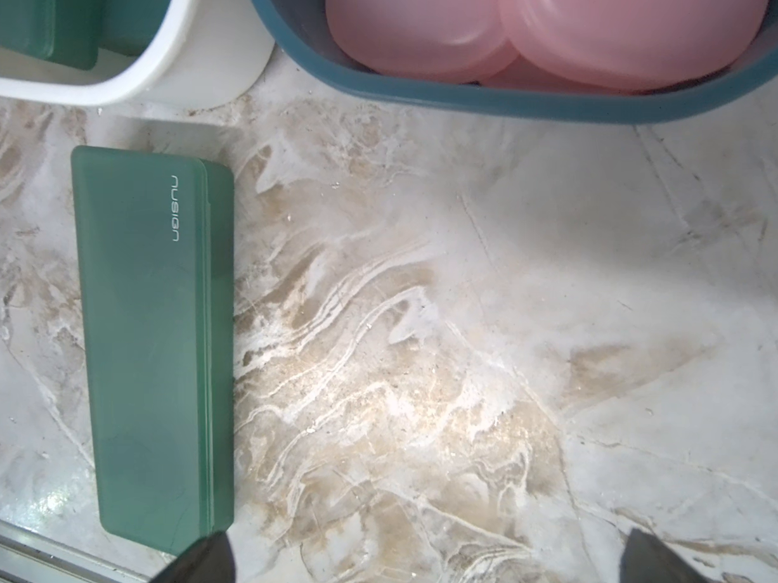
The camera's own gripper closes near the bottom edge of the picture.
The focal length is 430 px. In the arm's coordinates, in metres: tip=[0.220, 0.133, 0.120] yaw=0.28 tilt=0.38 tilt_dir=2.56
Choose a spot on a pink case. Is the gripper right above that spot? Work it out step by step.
Pink case: pixel (414, 20)
Going straight down, the gripper lands at: (491, 388)
Gap right in the picture ≈ -0.022 m
Gap up in the picture ≈ 0.129 m
Picture right, in the arm's axes = (cos(yaw), sin(yaw)) = (cos(0.28), sin(0.28)) = (0.961, 0.276)
Picture up, in the arm's axes = (-sin(yaw), cos(yaw)) = (-0.276, 0.961)
Move = gap right × picture right + gap up × picture up = -0.022 × (0.961, 0.276) + 0.129 × (-0.276, 0.961) = (-0.057, 0.118) m
New position = tip + move = (0.220, 0.133) + (-0.057, 0.118) = (0.163, 0.251) m
Length of the move = √((-0.057)² + 0.118²) = 0.131 m
Lined up (within 0.02 m)? 0.131 ≥ 0.02, so no
